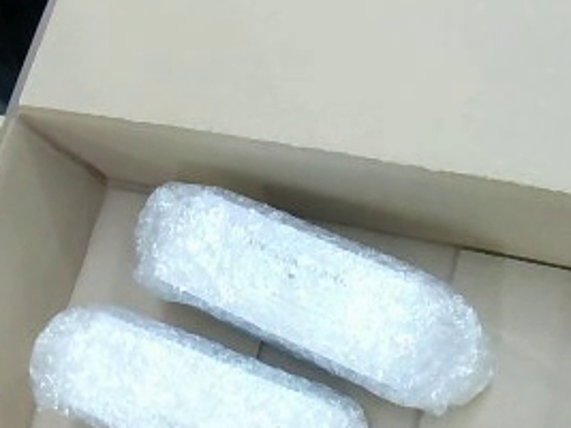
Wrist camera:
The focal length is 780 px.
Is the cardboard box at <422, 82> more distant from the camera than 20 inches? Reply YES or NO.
NO
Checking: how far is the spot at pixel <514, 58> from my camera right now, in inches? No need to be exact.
The spot at pixel <514, 58> sits about 12 inches away.
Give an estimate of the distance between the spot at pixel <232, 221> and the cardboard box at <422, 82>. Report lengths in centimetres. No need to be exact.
Somewhere around 11 centimetres.
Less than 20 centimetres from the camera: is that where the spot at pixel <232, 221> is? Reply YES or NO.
NO
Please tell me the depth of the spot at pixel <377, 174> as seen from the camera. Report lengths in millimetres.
Its depth is about 332 millimetres.
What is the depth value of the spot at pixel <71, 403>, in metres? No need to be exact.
I'd say 0.34 metres.
